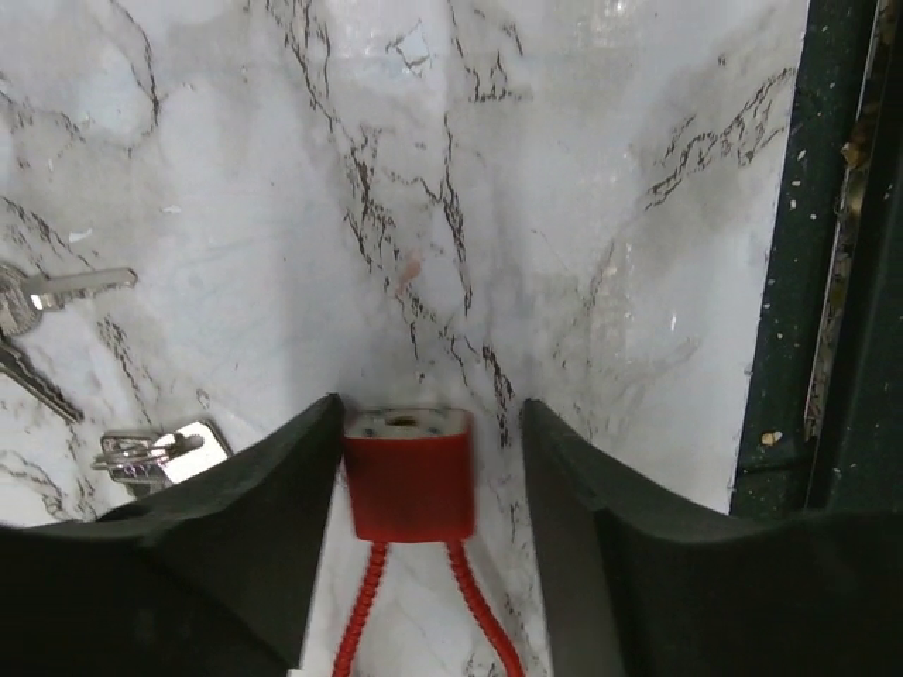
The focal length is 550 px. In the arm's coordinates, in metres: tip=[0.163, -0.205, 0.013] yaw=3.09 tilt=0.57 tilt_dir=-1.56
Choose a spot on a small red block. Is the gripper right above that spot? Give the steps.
Small red block: pixel (409, 478)
Spot straight below the gripper: (431, 414)
Error right in the picture ≈ -0.004 m
Error up in the picture ≈ -0.010 m
Picture right, in the arm's axes = (cos(yaw), sin(yaw)) = (cos(3.09), sin(3.09)) = (-0.999, 0.052)
Picture up, in the arm's axes = (-sin(yaw), cos(yaw)) = (-0.052, -0.999)
Move = error right × picture right + error up × picture up = -0.004 × (-0.999, 0.052) + (-0.010) × (-0.052, -0.999) = (0.005, 0.010) m
New position = tip + move = (0.163, -0.205) + (0.005, 0.010) = (0.168, -0.195) m
Length of the move = √(0.005² + 0.010²) = 0.011 m
Lined up (within 0.02 m)? 0.011 < 0.02, so yes
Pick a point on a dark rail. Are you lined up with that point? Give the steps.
Dark rail: pixel (833, 282)
Spot straight below the gripper: (431, 414)
Error right in the picture ≈ 0.110 m
Error up in the picture ≈ 0.033 m
Picture right, in the arm's axes = (cos(yaw), sin(yaw)) = (cos(3.09), sin(3.09)) = (-0.999, 0.052)
Picture up, in the arm's axes = (-sin(yaw), cos(yaw)) = (-0.052, -0.999)
Move = error right × picture right + error up × picture up = 0.110 × (-0.999, 0.052) + 0.033 × (-0.052, -0.999) = (-0.112, -0.027) m
New position = tip + move = (0.163, -0.205) + (-0.112, -0.027) = (0.051, -0.232) m
Length of the move = √((-0.112)² + (-0.027)²) = 0.115 m
Lined up (within 0.02 m)? 0.115 ≥ 0.02, so no
